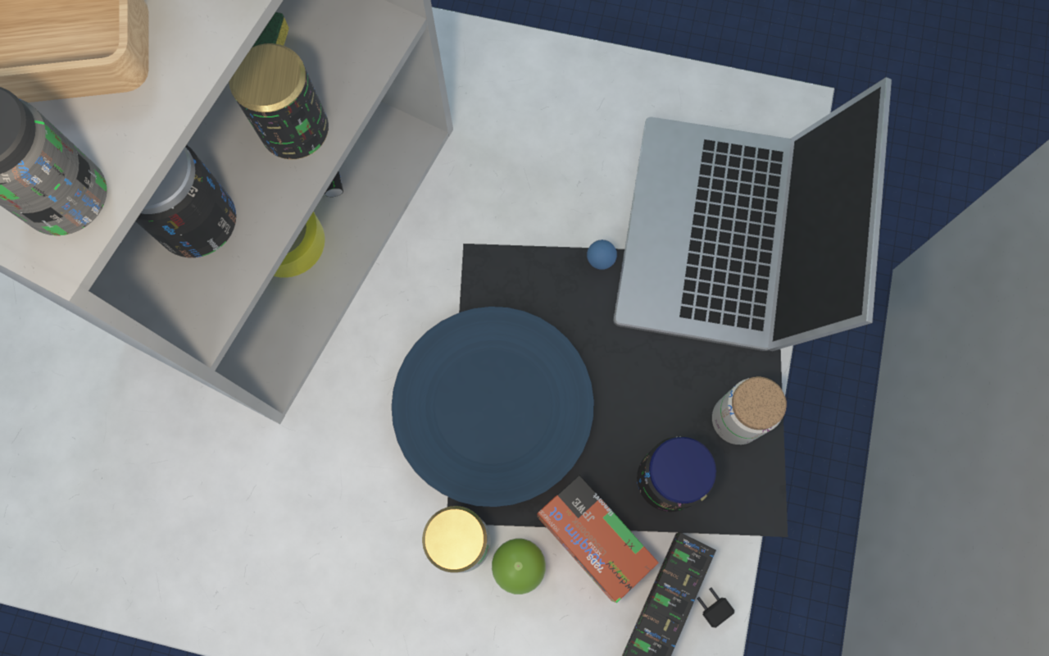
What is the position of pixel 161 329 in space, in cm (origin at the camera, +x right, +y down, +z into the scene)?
(-36.8, 0.1, 90.1)

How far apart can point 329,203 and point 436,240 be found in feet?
0.510

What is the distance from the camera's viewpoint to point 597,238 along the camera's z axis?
1222mm

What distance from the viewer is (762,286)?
1185mm

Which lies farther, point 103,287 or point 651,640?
point 651,640

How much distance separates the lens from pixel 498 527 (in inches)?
44.10

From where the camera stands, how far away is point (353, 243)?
120.9 cm

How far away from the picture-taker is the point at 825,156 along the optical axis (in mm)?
1149

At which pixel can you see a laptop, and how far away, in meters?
(756, 229), 1.207 meters

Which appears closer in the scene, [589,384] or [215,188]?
[215,188]

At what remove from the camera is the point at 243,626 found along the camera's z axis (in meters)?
1.091

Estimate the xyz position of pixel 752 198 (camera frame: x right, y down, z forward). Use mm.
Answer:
(313, -177, 1219)

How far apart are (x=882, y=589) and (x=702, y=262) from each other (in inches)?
29.28

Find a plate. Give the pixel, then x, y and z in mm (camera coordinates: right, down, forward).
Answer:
[492,406], at (-42, 102, 1154)

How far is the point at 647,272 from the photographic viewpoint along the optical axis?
119.3 cm

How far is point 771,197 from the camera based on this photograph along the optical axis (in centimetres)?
121.9

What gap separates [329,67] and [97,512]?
0.633m

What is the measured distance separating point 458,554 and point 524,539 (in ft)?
0.348

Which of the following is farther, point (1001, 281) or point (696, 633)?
point (1001, 281)
